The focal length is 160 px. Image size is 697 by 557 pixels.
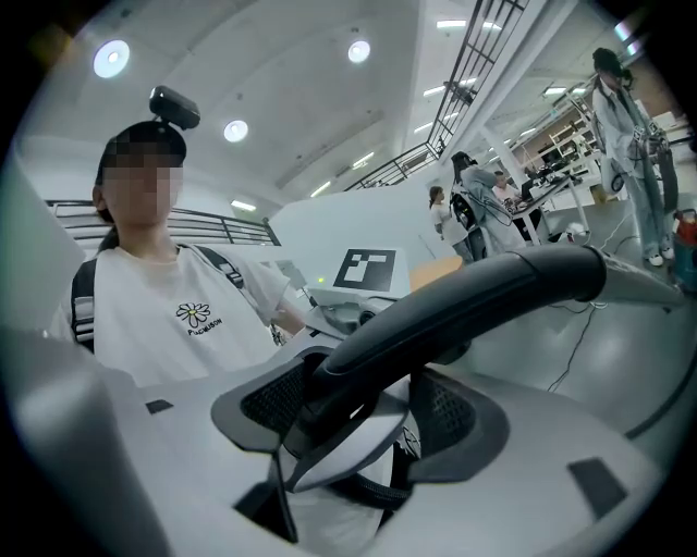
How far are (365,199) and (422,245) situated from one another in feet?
6.204

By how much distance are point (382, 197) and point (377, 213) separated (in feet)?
1.549

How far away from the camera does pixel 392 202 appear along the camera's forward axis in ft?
12.954

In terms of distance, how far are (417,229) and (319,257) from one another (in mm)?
2688

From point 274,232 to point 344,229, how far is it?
7.240 ft

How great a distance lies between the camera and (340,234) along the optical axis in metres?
4.255

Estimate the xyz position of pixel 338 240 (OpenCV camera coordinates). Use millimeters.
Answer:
(-422, -1115, 4283)

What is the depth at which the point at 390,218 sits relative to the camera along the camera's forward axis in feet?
13.116

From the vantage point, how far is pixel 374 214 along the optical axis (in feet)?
13.315

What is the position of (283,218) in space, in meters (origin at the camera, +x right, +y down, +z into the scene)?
(-2.105, -1.943, 4.525)

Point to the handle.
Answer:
[468,299]

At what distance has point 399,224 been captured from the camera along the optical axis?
398.0cm

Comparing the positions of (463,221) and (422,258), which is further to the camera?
(422,258)

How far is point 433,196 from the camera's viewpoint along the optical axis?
236.2 centimetres

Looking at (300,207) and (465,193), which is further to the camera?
(300,207)

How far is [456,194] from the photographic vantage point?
1385 mm

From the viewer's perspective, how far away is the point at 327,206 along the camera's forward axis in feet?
13.934
